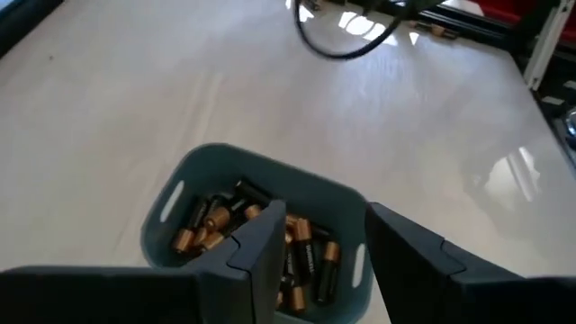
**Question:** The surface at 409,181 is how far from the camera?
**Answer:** Maybe 12.9 in.

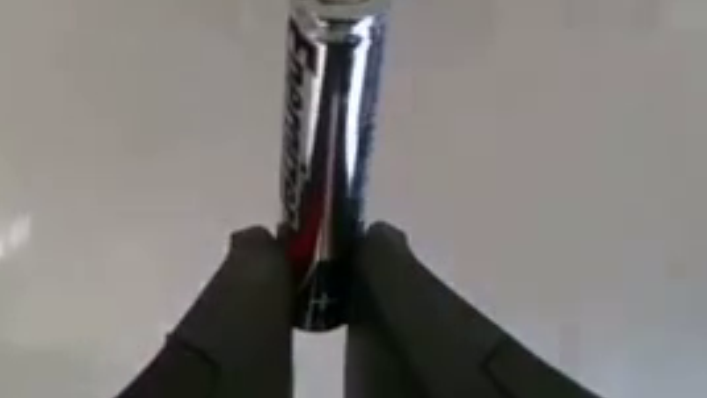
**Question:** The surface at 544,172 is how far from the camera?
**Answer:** Maybe 7.4 in.

